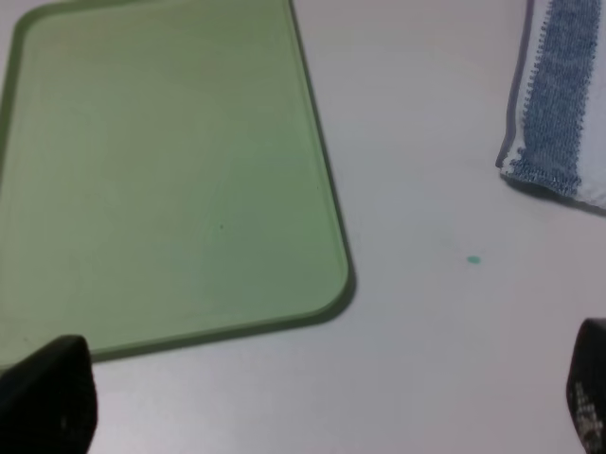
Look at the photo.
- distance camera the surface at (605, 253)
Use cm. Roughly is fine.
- 39 cm
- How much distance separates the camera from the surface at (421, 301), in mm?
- 382 mm
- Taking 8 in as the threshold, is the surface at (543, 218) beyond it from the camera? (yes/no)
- Yes
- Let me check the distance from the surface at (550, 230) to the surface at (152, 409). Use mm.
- 291 mm
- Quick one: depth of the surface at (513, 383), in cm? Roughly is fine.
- 35 cm
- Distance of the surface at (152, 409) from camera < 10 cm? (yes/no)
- No
